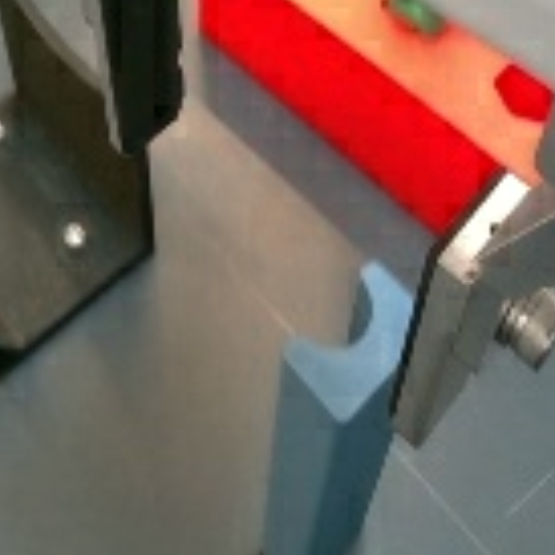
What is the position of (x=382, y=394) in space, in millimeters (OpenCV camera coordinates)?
(28, 24, 172)

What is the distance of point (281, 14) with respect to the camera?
350 mm

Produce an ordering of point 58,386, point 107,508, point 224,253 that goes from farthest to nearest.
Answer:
1. point 224,253
2. point 58,386
3. point 107,508

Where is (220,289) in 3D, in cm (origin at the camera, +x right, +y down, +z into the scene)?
(-2.8, 0.5, 30.7)

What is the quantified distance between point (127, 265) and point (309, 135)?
124 mm

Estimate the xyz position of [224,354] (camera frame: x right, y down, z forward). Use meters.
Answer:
(-0.024, 0.027, 0.288)

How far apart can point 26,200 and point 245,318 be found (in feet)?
0.396

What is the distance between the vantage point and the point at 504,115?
0.306 metres

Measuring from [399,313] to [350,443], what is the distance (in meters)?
0.030

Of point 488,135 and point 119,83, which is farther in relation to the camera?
point 488,135

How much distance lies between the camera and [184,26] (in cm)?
40.9

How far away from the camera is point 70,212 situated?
31.4cm

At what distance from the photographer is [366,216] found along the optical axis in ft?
1.112

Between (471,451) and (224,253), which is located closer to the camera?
(471,451)

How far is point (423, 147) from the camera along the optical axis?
319 millimetres

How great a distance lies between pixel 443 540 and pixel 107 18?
195mm

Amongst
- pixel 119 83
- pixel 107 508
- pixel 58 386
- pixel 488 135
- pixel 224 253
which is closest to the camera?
pixel 119 83

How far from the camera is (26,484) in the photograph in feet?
0.814

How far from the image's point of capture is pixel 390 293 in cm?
18.1

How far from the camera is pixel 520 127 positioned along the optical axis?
30.2cm

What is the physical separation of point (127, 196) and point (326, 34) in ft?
0.393

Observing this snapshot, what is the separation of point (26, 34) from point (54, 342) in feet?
0.385
